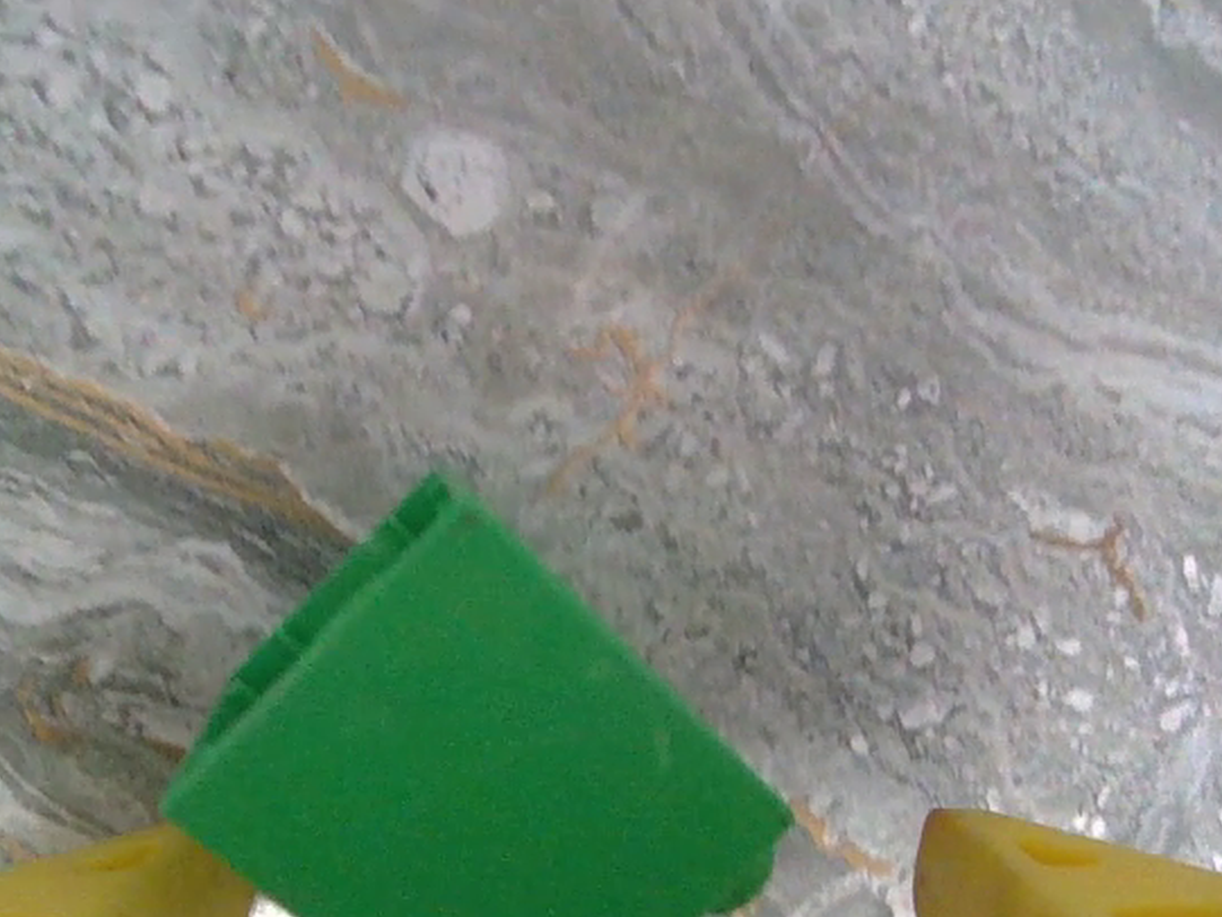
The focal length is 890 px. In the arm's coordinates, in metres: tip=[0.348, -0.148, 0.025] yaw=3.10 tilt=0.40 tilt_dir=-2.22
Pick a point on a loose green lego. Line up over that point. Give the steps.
Loose green lego: pixel (477, 800)
Spot straight below the gripper: (579, 863)
Error right in the image ≈ -0.013 m
Error up in the image ≈ 0.016 m
Image right, in the arm's axes = (cos(yaw), sin(yaw)) = (cos(3.10), sin(3.10)) = (-0.999, 0.042)
Image up, in the arm's axes = (-sin(yaw), cos(yaw)) = (-0.042, -0.999)
Move = error right × image right + error up × image up = -0.013 × (-0.999, 0.042) + 0.016 × (-0.042, -0.999) = (0.012, -0.017) m
New position = tip + move = (0.348, -0.148) + (0.012, -0.017) = (0.360, -0.165) m
Length of the move = √(0.012² + (-0.017)²) = 0.021 m
Already lined up (within 0.02 m)? 0.021 ≥ 0.02, so no
